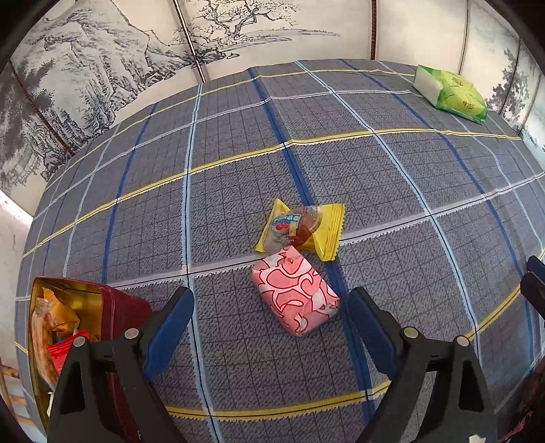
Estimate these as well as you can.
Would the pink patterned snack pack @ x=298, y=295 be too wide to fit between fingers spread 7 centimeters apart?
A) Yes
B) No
B
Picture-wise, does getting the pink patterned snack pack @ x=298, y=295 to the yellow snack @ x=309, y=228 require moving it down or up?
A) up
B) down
A
